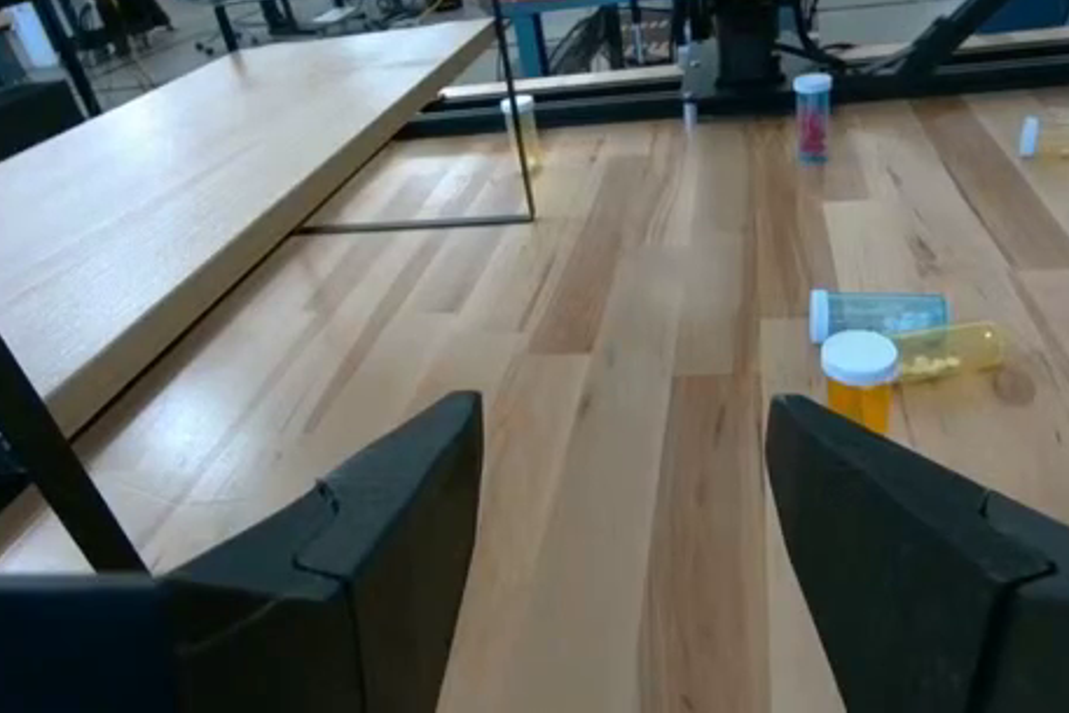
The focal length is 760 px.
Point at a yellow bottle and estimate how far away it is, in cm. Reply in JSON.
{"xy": [859, 354], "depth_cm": 27.2}
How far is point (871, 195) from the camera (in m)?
0.51
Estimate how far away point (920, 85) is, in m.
0.65
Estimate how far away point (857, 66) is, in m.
0.67
